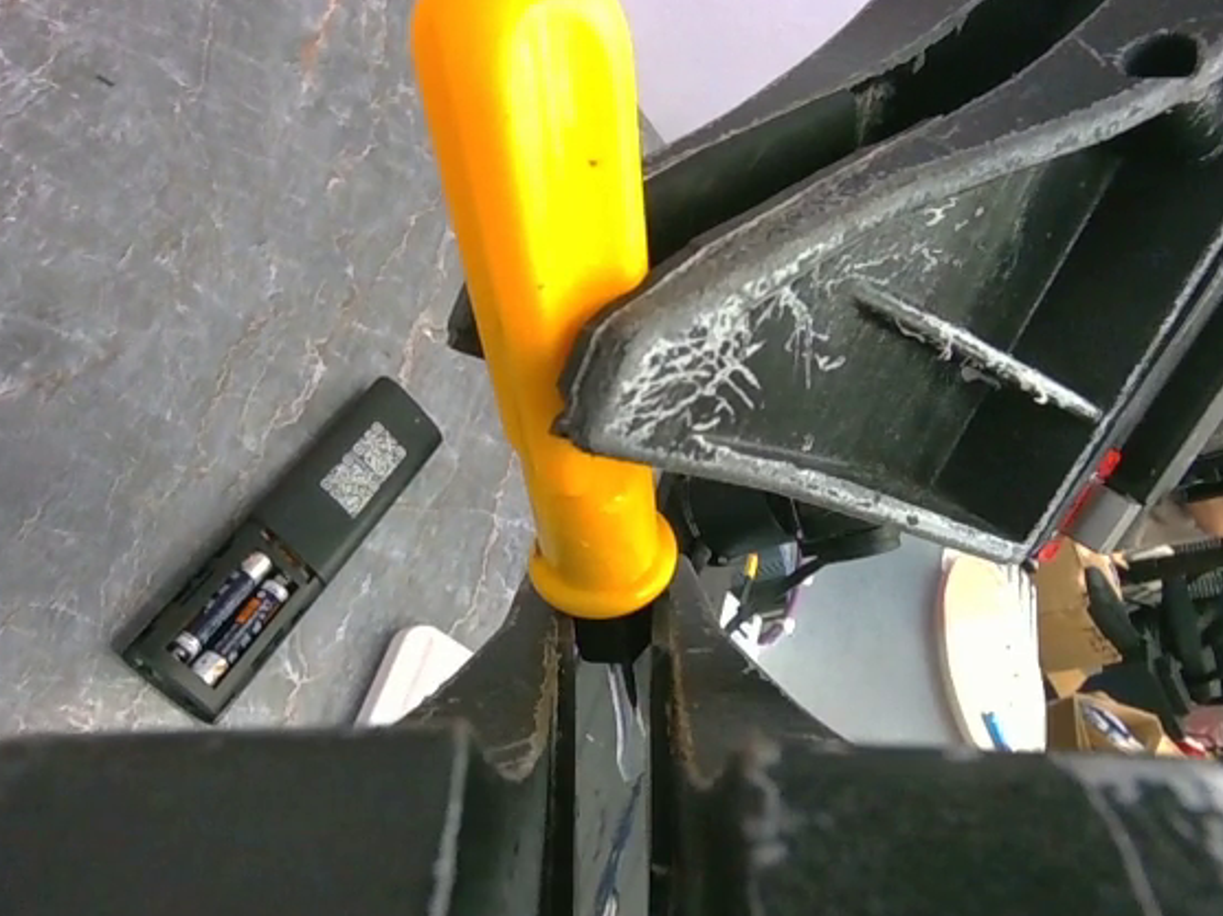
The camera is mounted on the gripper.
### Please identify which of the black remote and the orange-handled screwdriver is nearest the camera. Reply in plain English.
Weighing the black remote against the orange-handled screwdriver for camera distance, the nearer is the orange-handled screwdriver.

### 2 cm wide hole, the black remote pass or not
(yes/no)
no

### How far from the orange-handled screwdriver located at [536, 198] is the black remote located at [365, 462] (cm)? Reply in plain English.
The black remote and the orange-handled screwdriver sit about 29.7 cm from each other.

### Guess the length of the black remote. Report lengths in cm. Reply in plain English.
In real life, the black remote is about 14.8 cm long.

